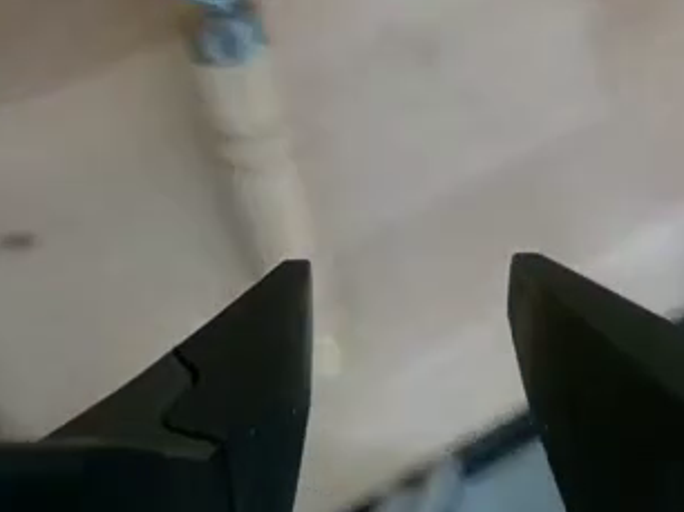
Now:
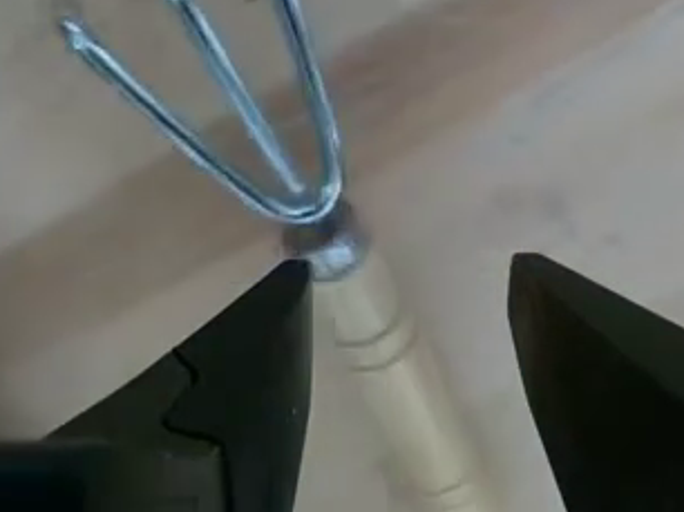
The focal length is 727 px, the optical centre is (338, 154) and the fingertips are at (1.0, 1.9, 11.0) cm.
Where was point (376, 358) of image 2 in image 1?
[256, 155]
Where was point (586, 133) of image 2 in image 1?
out of view
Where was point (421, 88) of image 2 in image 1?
out of view
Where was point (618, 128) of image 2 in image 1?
out of view
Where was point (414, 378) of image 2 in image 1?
[294, 190]
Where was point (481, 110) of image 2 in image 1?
out of view
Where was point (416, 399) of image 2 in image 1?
[293, 210]
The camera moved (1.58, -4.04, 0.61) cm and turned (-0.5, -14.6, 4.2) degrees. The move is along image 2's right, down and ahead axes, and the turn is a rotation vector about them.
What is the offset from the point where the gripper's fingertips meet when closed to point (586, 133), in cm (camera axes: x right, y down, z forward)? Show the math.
In image 1: out of view, so can't triangulate
Depth by eye: about 15.6 cm
Right of the camera = (x - centre x) * depth / focal length = (586 - 338) * 15.6 / 727 = 5.3 cm
Down from the camera = (y - centre y) * depth / focal length = (133 - 154) * 15.6 / 727 = -0.5 cm
Offset = (right, down, depth) - fingertips = (5.3, -0.5, 15.6) - (1.0, 1.9, 11.0) = (4.3, -2.4, 4.6) cm
Between the fingers? no
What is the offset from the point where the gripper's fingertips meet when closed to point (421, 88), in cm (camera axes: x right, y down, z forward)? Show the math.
In image 1: out of view, so can't triangulate
Depth by eye: about 14.6 cm
Right of the camera = (x - centre x) * depth / focal length = (421 - 338) * 14.6 / 727 = 1.7 cm
Down from the camera = (y - centre y) * depth / focal length = (88 - 154) * 14.6 / 727 = -1.3 cm
Offset = (right, down, depth) - fingertips = (1.7, -1.3, 14.6) - (1.0, 1.9, 11.0) = (0.7, -3.2, 3.6) cm
Between the fingers? no
